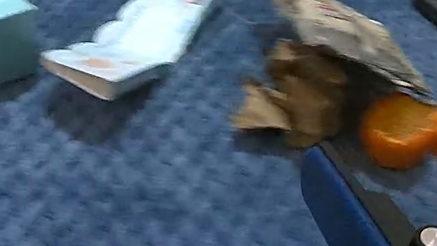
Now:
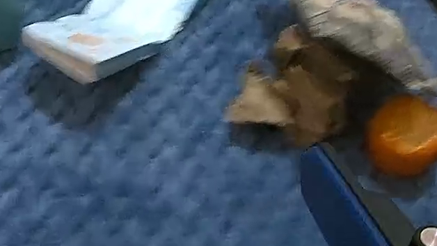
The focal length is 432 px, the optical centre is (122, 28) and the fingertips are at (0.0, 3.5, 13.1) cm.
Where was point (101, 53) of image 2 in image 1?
[114, 75]
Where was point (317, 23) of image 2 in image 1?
[308, 35]
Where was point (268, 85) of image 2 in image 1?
[267, 94]
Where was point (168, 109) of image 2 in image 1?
[177, 123]
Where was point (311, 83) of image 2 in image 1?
[306, 89]
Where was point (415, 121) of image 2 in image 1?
[406, 117]
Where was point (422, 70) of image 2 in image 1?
[409, 71]
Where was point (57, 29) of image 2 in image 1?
[71, 55]
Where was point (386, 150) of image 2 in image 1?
[379, 144]
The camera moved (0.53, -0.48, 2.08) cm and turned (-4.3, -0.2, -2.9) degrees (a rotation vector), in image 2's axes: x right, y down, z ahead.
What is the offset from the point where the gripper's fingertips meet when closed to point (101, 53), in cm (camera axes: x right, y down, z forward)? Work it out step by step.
In image 1: (114, 75)
Lens distortion: small
Corrected for the turn = (114, 75) rotated by (4.3, 0.2, 2.9) degrees = (114, 42)
Parallax in x = 114 - 101 = 13 px
Pixels from centre = 114 - 122 = -8 px
Depth = (focal length * move right - pixels from centre * move ahead) / parallax = (432 * 0.53 - (-8) * 2.08) / 13 = (228.96 - (-16.64)) / 13 = 245.6 / 13 = 18.9 cm
Right of the camera = (x - centre x) * depth / focal length = (101 - 122) * 18.9 / 432 = -0.9 cm
Down from the camera = (y - centre y) * depth / focal length = (53 - 28) * 18.9 / 432 = 1.1 cm
From the fingertips = (right, down, depth) - fingertips = (-0.9, 1.1, 18.9) - (0.0, 3.5, 13.1) = (-0.9, -2.4, 5.8) cm
Between the fingers? no
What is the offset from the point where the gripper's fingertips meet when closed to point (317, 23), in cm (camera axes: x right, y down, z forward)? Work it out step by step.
In image 1: (308, 35)
Lens distortion: too large to triangulate
Estimated depth: about 17.0 cm
Right of the camera: about 8.3 cm
Down from the camera: about -0.2 cm
From the fingertips = (right, down, depth) - fingertips = (8.3, -0.2, 17.0) - (0.0, 3.5, 13.1) = (8.3, -3.7, 3.9) cm
Between the fingers? no
